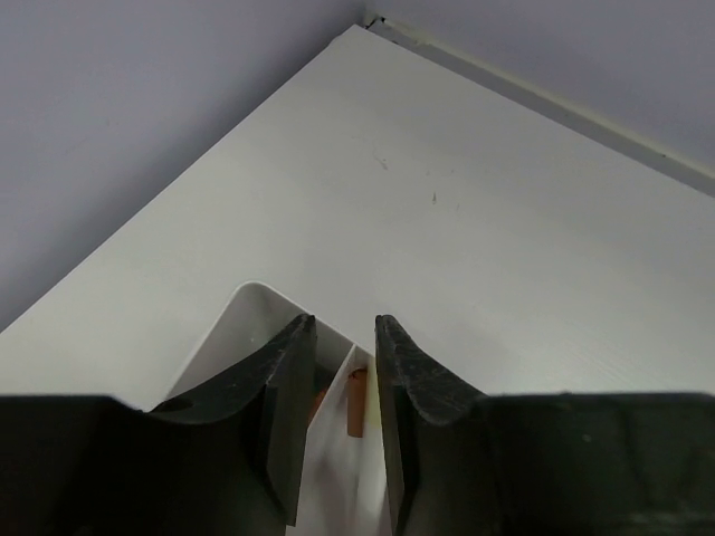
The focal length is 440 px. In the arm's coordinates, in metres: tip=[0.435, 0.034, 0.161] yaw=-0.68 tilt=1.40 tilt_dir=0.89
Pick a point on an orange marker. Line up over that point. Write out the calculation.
Orange marker: pixel (358, 403)
Spot straight below the gripper: (344, 354)
Error right in the picture ≈ 0.006 m
Error up in the picture ≈ -0.013 m
Picture right, in the arm's axes = (cos(yaw), sin(yaw)) = (cos(-0.68), sin(-0.68)) = (0.778, -0.629)
Picture up, in the arm's axes = (-sin(yaw), cos(yaw)) = (0.629, 0.778)
Move = error right × picture right + error up × picture up = 0.006 × (0.778, -0.629) + (-0.013) × (0.629, 0.778) = (-0.004, -0.014) m
Target = tip + move = (0.435, 0.034) + (-0.004, -0.014) = (0.431, 0.020) m
Length of the move = √((-0.004)² + (-0.014)²) = 0.015 m
Lined up before the move (within 0.02 m)? 0.015 < 0.02, so yes
